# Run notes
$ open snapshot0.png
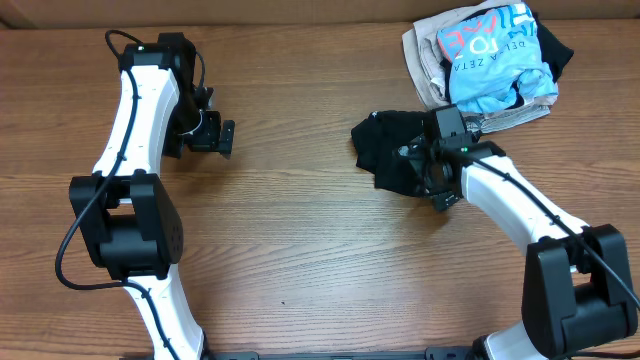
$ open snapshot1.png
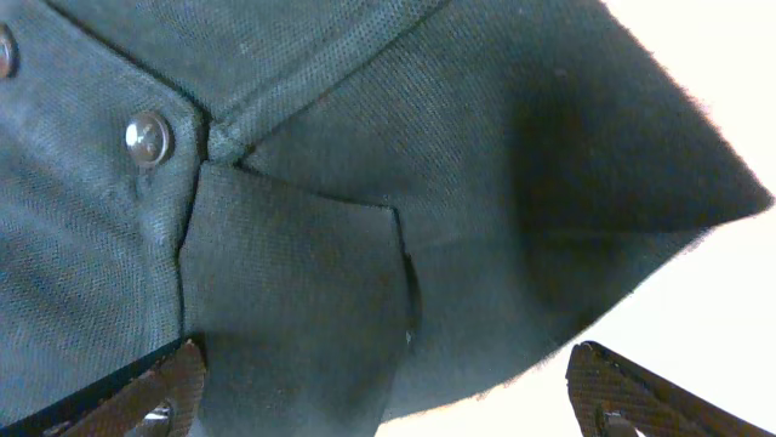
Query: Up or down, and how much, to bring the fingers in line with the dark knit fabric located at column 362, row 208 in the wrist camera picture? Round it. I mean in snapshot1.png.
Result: In gripper coordinates, the vertical delta from the gripper's pointing axis to the dark knit fabric located at column 362, row 208 is 3 centimeters up.
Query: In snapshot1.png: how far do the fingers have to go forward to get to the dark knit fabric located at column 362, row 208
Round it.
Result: Measured along the approach axis, the fingertips are short of the dark knit fabric located at column 362, row 208 by 2 centimeters.
